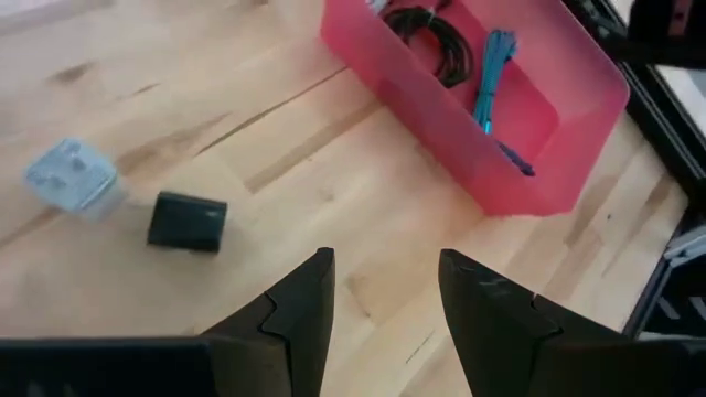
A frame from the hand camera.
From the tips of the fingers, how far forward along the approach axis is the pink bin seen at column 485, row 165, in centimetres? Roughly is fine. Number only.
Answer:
18
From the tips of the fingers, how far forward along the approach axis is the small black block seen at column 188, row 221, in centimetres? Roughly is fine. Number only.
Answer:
9
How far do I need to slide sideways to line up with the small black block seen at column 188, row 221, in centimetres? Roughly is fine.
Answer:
left 11
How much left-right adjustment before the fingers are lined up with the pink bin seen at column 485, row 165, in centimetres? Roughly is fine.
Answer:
right 9
